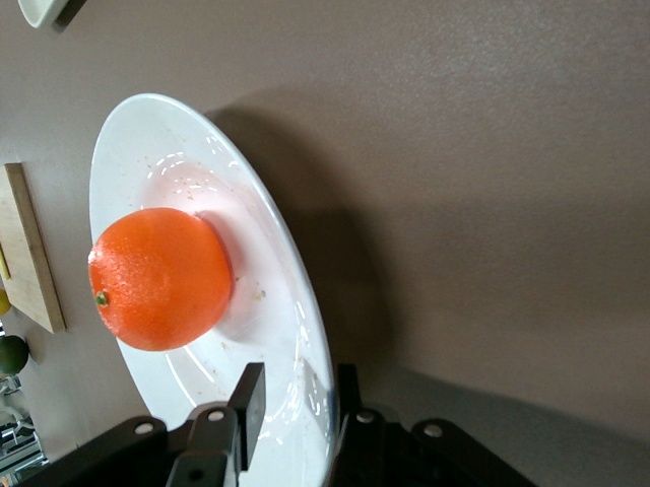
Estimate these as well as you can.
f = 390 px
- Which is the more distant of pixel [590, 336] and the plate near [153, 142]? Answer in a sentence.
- The plate near [153, 142] is the farther one.
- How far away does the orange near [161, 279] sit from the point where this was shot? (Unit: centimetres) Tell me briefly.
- 18 cm.
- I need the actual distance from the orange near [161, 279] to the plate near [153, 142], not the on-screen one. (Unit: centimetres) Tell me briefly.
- 8 cm or so.
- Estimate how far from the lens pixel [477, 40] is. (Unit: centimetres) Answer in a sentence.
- Pixel [477, 40] sits about 11 cm away.
